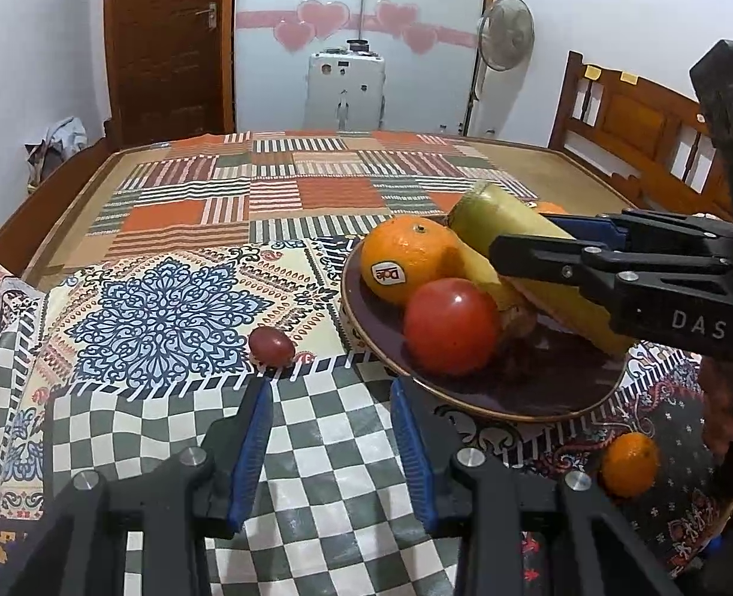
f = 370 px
Q1. Which sits closer to the camera, the surface at (235, 310) or the surface at (308, 473), in this frame?
A1. The surface at (308, 473).

Q2. For the surface at (521, 31) and the surface at (604, 71), whose distance to the camera is larger?
A2. The surface at (521, 31).

Q3. What's the distance between the surface at (235, 310) and the surface at (109, 77)?
A3. 2758 mm.

Q4. Depth check: is the surface at (261, 20) in front of the surface at (140, 252) from the camera's point of view? Yes or no?
A4. No.

Q5. Range to the surface at (109, 77)?
A5. 1759 mm.

Q6. Length of the straight line joining the surface at (308, 473) and the surface at (261, 20)?
A6. 2109 mm.

Q7. Distance from the surface at (521, 31) to the surface at (140, 252)?
A7. 1904 mm.

